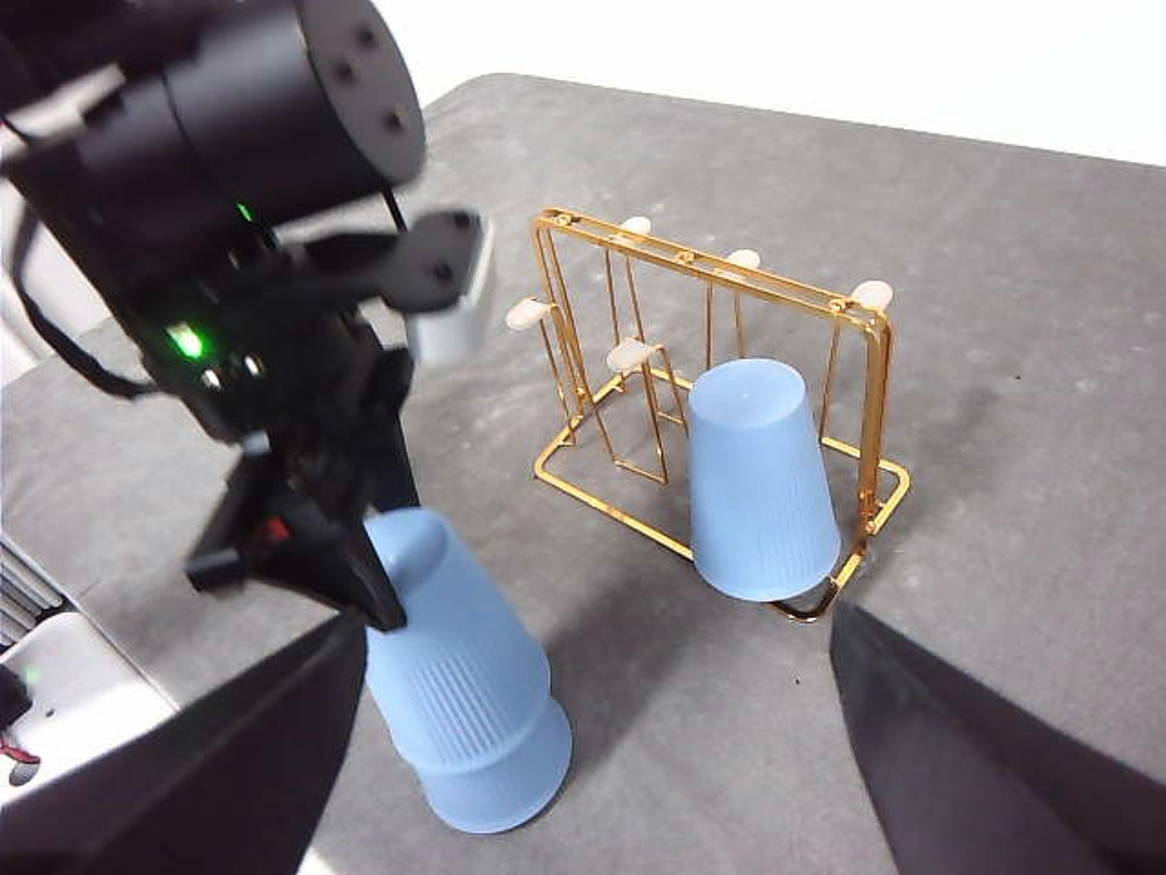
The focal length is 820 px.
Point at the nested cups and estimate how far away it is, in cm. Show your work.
Location: (456, 666)
Endpoints: (374, 700), (529, 633)
Apparent span = √((529 − 374)² + (700 − 633)²) = 169 px
True span ≈ 7.9 cm
Distance from the camera = focal length × true span ÷ apparent span = 820 × 7.9 ÷ 169 = 38.3 cm
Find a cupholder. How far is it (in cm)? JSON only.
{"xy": [711, 267], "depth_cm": 43.3}
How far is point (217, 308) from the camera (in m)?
0.25
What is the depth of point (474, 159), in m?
0.94
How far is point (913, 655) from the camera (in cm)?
10.2
